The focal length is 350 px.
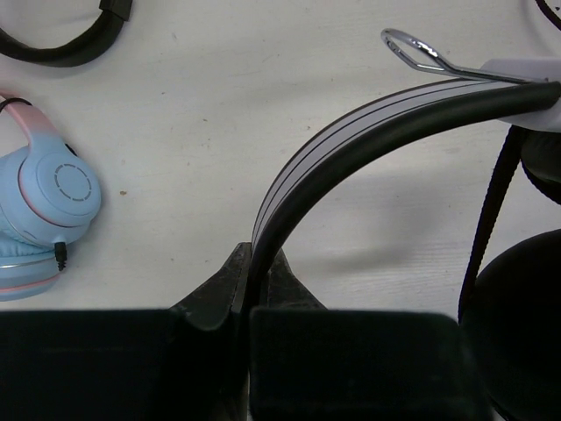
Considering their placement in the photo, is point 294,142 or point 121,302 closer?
point 294,142

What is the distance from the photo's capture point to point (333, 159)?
0.303ft

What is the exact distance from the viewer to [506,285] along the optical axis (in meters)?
0.16

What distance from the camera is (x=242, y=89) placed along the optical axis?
1.020 feet

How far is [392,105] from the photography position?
9.9cm

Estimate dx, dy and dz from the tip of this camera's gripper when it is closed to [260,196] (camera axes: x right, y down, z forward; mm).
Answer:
(-7, -32, 167)

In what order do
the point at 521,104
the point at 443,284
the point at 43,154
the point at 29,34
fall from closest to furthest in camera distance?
the point at 521,104, the point at 43,154, the point at 443,284, the point at 29,34

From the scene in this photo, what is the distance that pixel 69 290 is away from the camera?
0.34 meters

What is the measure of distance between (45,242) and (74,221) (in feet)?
0.09

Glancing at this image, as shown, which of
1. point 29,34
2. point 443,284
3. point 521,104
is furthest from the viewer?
point 29,34

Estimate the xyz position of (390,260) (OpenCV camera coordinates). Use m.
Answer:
(0.105, 0.041, 0.308)

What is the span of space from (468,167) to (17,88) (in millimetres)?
430

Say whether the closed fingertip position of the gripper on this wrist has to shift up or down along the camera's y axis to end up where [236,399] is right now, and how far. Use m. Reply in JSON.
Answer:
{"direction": "down", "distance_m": 0.028}

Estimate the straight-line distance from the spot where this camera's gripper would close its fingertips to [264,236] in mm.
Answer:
50

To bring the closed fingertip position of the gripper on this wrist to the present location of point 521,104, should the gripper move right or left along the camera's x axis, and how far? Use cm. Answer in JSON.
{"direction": "right", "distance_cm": 6.7}

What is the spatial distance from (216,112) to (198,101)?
0.067ft

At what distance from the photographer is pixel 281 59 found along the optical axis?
305mm

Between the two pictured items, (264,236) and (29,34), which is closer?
(264,236)

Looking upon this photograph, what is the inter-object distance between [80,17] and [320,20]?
0.737ft

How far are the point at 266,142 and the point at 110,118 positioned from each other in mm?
153

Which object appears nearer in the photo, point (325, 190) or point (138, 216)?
point (325, 190)

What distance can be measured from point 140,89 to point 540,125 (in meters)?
0.32

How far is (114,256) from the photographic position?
33.7 cm

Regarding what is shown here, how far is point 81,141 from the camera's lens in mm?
331

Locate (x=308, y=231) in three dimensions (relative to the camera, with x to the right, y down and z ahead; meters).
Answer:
(0.032, 0.016, 0.314)

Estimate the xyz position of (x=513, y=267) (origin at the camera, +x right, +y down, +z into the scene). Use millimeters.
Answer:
(117, 26, 166)

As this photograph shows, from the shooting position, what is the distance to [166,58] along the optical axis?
1.037 ft
